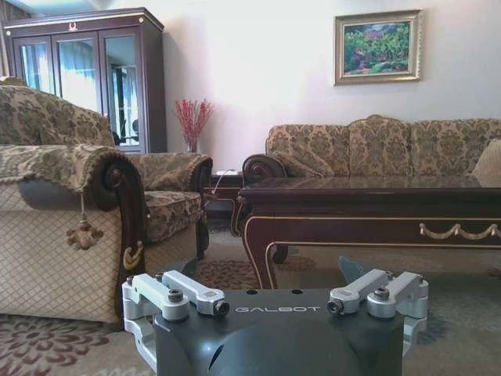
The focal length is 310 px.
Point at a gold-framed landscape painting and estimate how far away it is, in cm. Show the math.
Pixel: (377, 47)
Opposite edges: (335, 49), (421, 44)
Apparent size = sqrt((421 - 335)**2 + (49 - 44)**2) = 86 px
Physical size ~ 77.2 cm
Distance from the camera = focal length * physical size / apparent size = 310 * 77.2 / 86 = 278.3 cm
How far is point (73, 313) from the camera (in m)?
1.066
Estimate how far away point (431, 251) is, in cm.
199.1
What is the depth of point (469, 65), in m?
2.785
